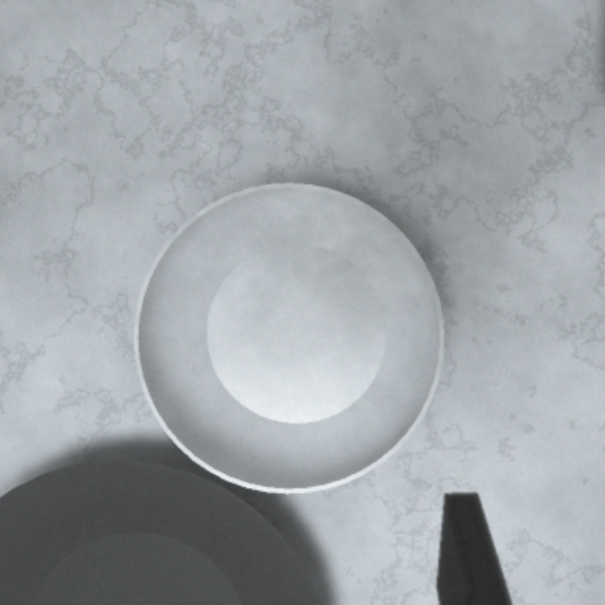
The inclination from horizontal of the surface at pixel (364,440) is 51 deg.
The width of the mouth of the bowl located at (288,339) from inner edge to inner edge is 14.9 cm.
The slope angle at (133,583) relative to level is 0 deg.
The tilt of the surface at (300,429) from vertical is 57 deg.
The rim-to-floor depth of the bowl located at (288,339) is 3.3 cm.
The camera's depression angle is 84 deg.
